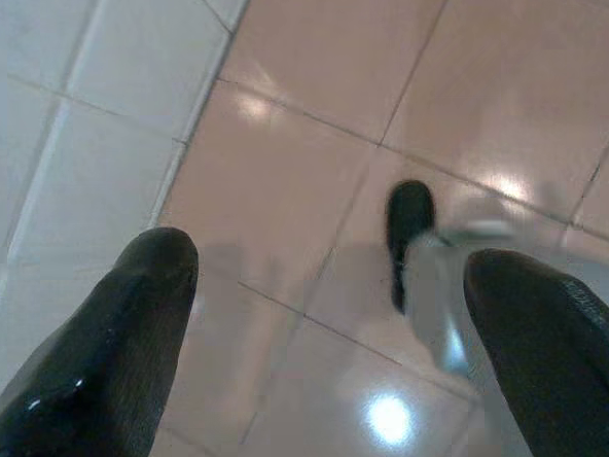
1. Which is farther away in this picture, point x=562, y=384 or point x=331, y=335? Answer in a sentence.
Looking at point x=562, y=384 and point x=331, y=335, the one further back is point x=331, y=335.
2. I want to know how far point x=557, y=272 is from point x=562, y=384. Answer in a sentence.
The estimated distance from point x=562, y=384 to point x=557, y=272 is 0.9 in.
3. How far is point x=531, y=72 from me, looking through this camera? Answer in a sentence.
In this image, the depth of point x=531, y=72 is roughly 22.8 in.
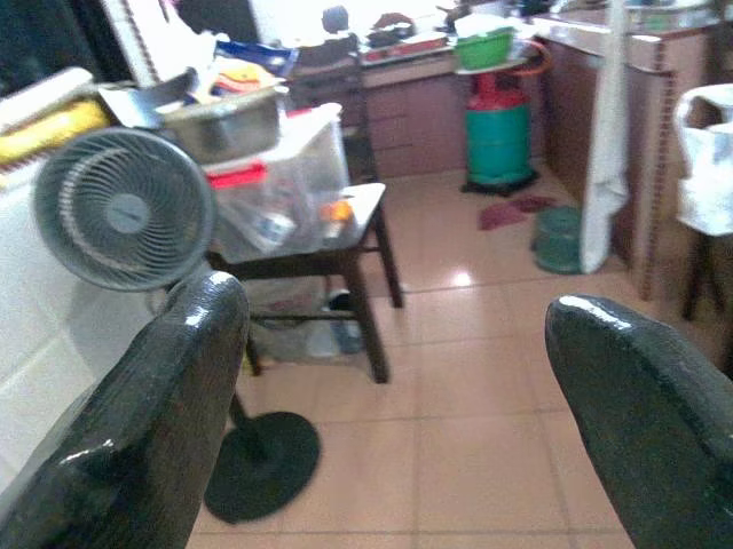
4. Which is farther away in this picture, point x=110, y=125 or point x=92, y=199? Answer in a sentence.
Looking at point x=110, y=125 and point x=92, y=199, the one further back is point x=110, y=125.
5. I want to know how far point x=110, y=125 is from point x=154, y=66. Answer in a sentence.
The estimated distance from point x=154, y=66 to point x=110, y=125 is 10.0 in.
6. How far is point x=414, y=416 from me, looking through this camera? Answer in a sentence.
In this image, the depth of point x=414, y=416 is roughly 43.5 in.
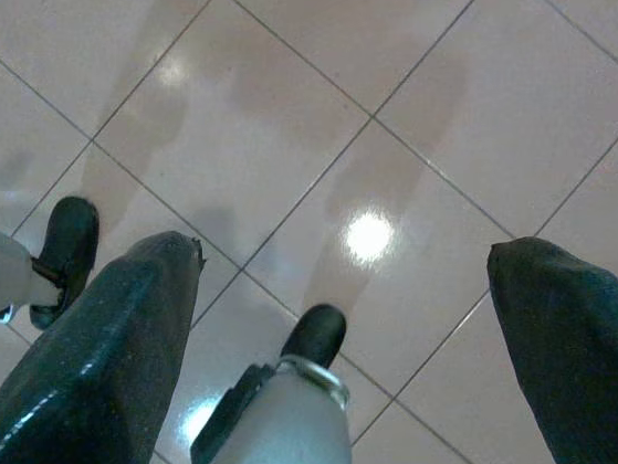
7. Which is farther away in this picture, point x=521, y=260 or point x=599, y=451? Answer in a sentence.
Looking at point x=521, y=260 and point x=599, y=451, the one further back is point x=521, y=260.
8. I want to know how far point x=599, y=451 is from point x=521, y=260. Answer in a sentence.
The estimated distance from point x=521, y=260 to point x=599, y=451 is 1.4 in.
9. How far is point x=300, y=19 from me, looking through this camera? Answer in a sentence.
In this image, the depth of point x=300, y=19 is roughly 25.3 in.
